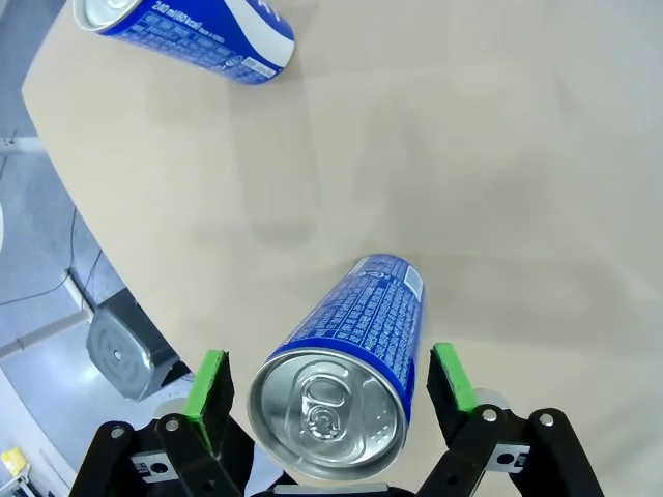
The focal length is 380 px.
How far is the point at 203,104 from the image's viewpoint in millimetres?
236

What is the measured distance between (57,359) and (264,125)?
88.02 inches

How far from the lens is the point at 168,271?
0.891 ft

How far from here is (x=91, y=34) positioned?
0.253m

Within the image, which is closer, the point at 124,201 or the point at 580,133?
the point at 580,133

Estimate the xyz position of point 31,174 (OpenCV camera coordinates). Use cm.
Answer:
(-155.5, -42.1, 148.8)

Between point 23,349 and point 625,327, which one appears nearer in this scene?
point 625,327

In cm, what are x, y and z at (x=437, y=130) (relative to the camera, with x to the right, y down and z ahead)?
(6.2, -7.1, 20.1)

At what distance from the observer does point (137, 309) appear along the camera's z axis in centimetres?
100.0

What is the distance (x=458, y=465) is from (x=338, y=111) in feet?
0.642

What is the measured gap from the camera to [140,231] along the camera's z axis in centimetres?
27.2

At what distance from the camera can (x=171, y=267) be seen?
27.0 centimetres

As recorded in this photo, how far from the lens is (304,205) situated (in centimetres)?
23.2

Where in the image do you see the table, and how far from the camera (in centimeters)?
(435, 154), 20.4 centimeters

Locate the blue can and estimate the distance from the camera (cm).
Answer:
(364, 322), 12.5 cm

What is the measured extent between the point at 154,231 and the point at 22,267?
2.157 meters

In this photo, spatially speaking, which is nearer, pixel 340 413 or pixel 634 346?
pixel 340 413

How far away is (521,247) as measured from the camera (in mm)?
201

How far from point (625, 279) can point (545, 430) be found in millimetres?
165
